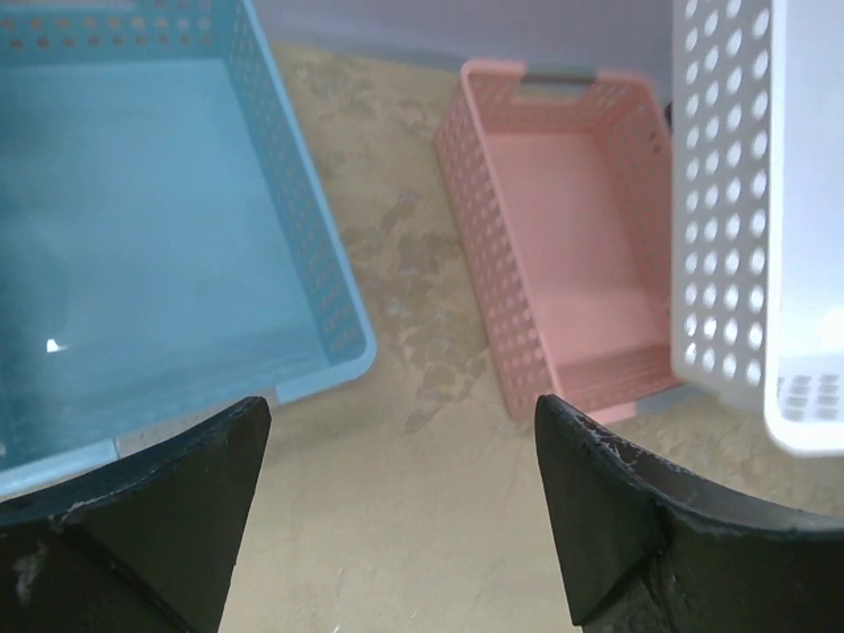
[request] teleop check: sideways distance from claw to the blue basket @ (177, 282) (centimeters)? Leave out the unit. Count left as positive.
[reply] +16.4
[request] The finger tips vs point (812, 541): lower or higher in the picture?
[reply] higher
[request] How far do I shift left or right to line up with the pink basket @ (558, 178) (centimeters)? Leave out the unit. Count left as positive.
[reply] -14.2
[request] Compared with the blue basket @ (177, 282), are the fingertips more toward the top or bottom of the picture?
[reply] bottom
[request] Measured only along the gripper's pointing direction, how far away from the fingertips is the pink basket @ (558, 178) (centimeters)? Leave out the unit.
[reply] 37.2
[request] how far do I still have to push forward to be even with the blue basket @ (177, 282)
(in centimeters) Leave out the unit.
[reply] 17.7
